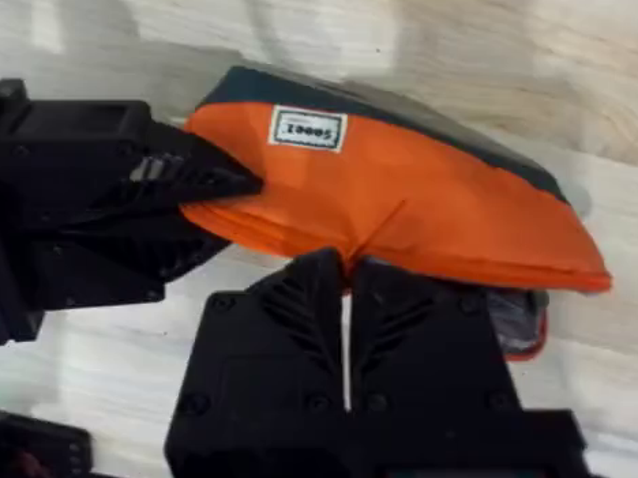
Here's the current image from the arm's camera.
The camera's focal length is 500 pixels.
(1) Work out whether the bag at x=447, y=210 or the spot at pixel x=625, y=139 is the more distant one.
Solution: the spot at pixel x=625, y=139
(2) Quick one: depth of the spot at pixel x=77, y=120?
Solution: 19.8 cm
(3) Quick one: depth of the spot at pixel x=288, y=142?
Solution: 24.6 cm
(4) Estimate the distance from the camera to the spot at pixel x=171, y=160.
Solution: 20.9 cm
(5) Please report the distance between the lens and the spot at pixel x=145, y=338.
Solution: 41.0 cm
